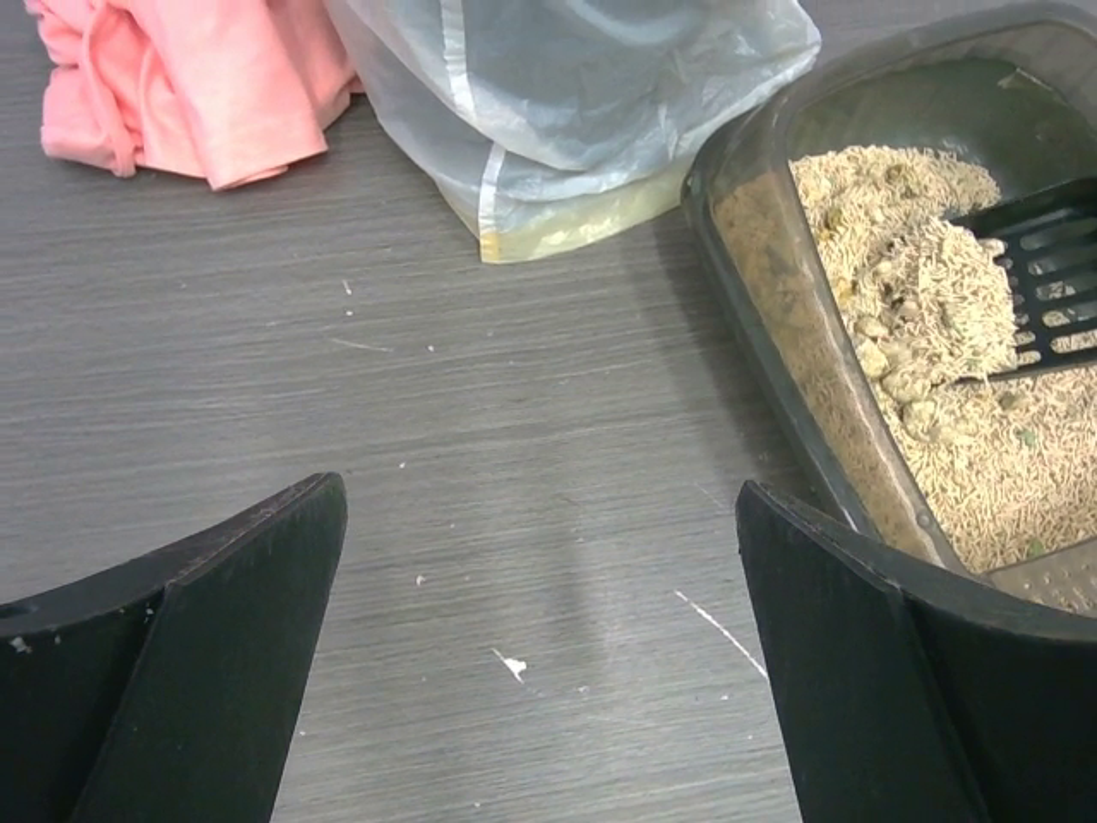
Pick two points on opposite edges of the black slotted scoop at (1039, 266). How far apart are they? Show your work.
Real size ≈ 10.0 cm
Endpoints: (1023, 197), (1064, 367)
Apparent size = √((1064 - 1023)² + (367 - 197)²) = 175 px
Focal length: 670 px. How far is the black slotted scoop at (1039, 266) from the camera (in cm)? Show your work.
Depth = focal length × real size / apparent size = 670 × 10.0 / 175 = 38.3 cm
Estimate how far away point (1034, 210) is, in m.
0.379
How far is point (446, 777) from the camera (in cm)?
33.9
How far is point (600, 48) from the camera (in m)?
0.308
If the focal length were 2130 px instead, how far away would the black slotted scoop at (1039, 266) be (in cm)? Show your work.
Depth = focal length × real size / apparent size = 2130 × 10.0 / 175 = 121.7 cm
